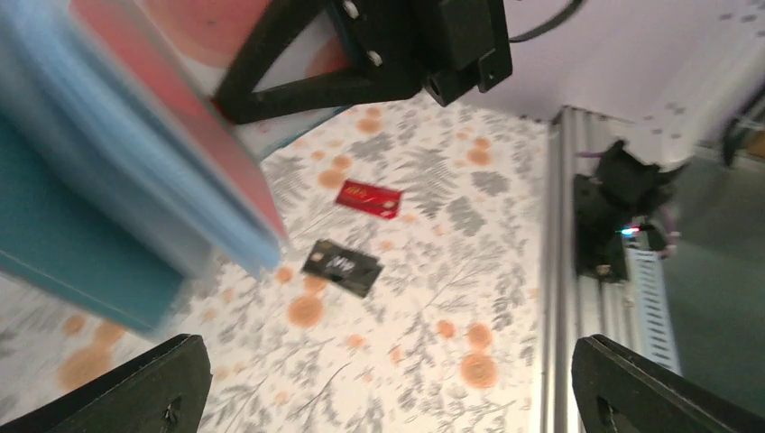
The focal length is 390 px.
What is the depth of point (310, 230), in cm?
52.3
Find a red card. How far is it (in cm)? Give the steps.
Location: (370, 198)
Edges: (339, 193), (399, 206)
Apparent size = √((399 - 339)² + (206 - 193)²) = 61 px
Physical size ≈ 8.9 cm
Depth = focal length × physical size / apparent size = 390 × 8.9 / 61 = 56.9 cm
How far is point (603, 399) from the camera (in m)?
0.081
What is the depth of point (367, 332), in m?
0.440
